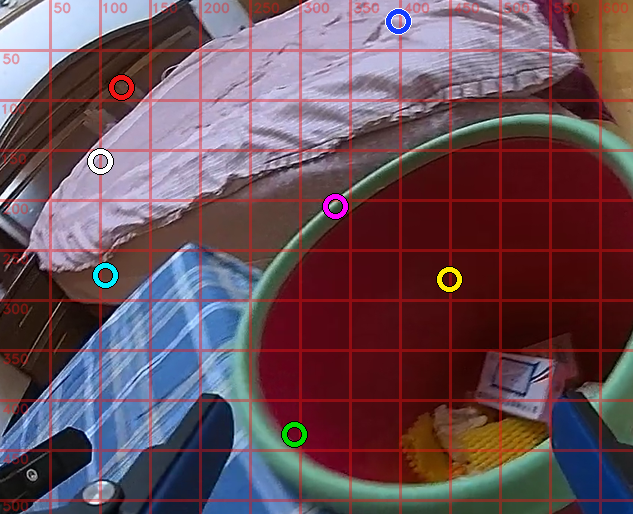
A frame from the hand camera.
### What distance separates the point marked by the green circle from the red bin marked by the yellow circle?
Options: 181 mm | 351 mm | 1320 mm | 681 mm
181 mm

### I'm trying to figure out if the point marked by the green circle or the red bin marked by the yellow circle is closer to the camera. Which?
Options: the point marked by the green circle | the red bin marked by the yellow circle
the point marked by the green circle

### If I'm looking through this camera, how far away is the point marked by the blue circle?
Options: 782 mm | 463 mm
782 mm

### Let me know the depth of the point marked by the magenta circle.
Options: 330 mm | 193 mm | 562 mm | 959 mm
330 mm

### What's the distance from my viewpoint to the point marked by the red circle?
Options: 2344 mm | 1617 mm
2344 mm

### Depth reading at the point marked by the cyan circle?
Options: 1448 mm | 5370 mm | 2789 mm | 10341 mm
1448 mm

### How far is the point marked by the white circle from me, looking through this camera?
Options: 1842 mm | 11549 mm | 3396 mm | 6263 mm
1842 mm

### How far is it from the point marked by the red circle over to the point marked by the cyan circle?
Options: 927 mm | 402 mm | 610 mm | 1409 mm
1409 mm

